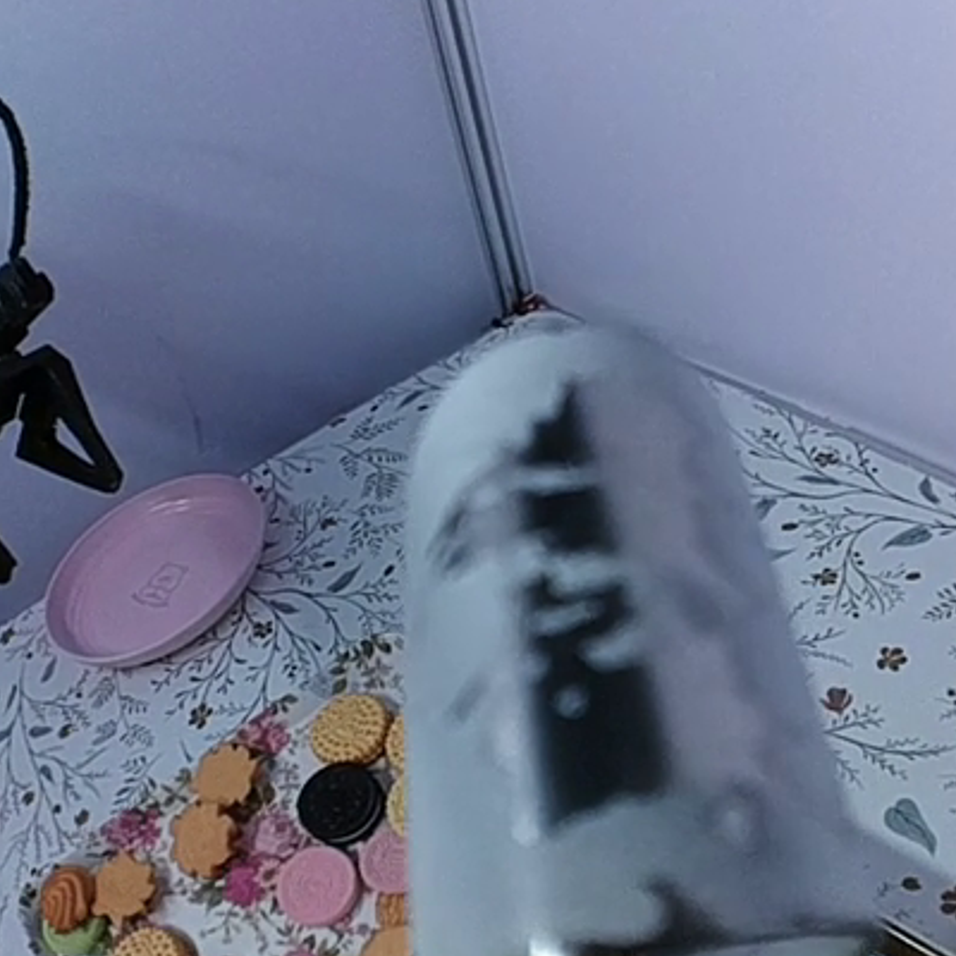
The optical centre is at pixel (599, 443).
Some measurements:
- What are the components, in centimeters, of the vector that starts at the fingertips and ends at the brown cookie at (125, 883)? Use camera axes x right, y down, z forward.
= [-25.3, 18.2, 24.7]
